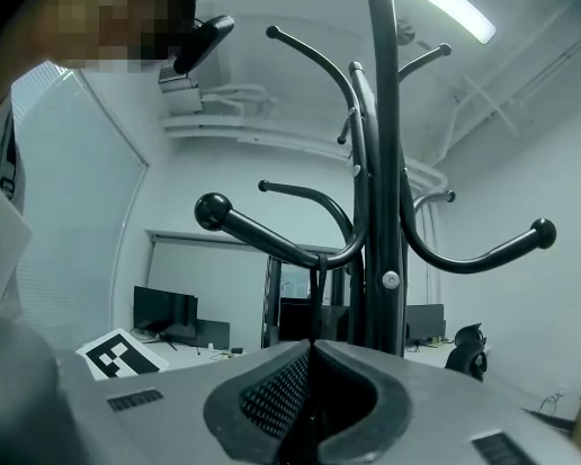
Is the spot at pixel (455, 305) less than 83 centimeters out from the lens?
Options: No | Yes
No
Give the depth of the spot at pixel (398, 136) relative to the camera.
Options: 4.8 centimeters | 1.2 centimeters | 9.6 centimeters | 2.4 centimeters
9.6 centimeters
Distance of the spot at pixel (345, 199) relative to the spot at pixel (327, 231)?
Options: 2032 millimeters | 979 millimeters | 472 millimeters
472 millimeters
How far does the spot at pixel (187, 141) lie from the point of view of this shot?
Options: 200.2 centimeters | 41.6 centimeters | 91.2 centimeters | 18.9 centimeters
200.2 centimeters
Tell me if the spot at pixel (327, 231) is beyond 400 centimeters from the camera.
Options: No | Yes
No
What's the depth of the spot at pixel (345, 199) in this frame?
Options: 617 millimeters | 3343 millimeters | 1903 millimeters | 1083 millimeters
1903 millimeters
